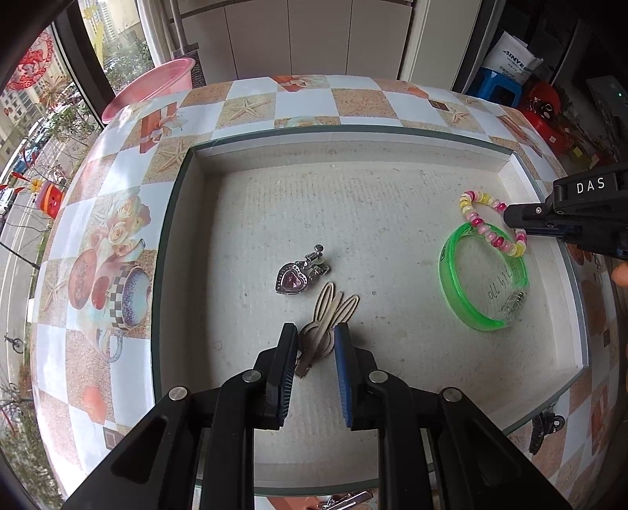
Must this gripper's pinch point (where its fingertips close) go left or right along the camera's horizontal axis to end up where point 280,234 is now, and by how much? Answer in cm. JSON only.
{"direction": "left", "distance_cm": 2.3}

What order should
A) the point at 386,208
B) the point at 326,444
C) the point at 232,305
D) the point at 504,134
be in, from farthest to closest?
the point at 504,134 → the point at 386,208 → the point at 232,305 → the point at 326,444

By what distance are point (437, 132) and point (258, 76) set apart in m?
1.285

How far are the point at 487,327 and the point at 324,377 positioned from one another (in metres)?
0.104

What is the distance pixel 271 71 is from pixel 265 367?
1.392 metres

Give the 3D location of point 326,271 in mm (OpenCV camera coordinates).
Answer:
(6, 2, 140)

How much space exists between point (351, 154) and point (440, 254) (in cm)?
10.0

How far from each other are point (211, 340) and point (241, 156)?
13.0 cm

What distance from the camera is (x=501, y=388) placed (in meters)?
0.115

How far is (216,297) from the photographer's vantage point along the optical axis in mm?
138

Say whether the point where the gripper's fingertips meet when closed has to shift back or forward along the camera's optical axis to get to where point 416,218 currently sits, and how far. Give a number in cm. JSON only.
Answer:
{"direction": "forward", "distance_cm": 2.7}

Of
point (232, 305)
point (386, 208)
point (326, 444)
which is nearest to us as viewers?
point (326, 444)

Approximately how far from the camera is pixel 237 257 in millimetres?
147

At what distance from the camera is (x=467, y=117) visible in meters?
0.223

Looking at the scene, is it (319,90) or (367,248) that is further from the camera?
(319,90)

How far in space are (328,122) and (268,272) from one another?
159 mm

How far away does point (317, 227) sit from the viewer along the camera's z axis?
15.4 cm

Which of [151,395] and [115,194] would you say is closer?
[151,395]

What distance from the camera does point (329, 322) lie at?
0.430 ft

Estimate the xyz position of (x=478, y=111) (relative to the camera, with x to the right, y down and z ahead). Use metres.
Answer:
(0.233, -0.226, 0.234)

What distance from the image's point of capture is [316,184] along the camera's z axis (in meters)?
0.168

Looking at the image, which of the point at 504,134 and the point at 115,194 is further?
the point at 504,134

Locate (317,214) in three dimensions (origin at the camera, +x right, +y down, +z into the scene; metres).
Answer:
(0.001, -0.036, 0.158)

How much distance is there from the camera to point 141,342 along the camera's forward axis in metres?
0.127

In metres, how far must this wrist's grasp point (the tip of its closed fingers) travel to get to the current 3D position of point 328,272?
0.035

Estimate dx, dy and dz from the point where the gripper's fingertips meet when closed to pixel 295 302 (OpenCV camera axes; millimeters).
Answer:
(-12, -16, 5)

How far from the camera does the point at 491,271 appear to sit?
143 millimetres
